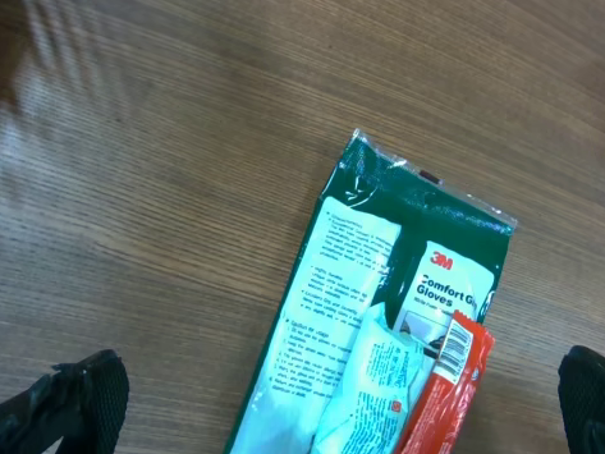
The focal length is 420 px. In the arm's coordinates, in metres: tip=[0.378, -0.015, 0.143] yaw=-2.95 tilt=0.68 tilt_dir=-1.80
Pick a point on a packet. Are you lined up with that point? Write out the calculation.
Packet: pixel (432, 430)
Going straight down, the gripper lands at: (256, 323)
Gap right in the image ≈ 0.099 m
Gap up in the image ≈ -0.059 m
Image right, in the arm's axes = (cos(yaw), sin(yaw)) = (cos(-2.95), sin(-2.95)) = (-0.982, -0.190)
Image up, in the arm's axes = (-sin(yaw), cos(yaw)) = (0.190, -0.982)
Move = gap right · image right + gap up · image up = 0.099 · (-0.982, -0.190) + (-0.059) · (0.190, -0.982) = (-0.108, 0.039) m
Goal = tip + move = (0.378, -0.015) + (-0.108, 0.039) = (0.270, 0.024) m
Length of the move = √((-0.108)² + 0.039²) = 0.115 m
Lined up (within 0.02 m)? 0.115 ≥ 0.02, so no
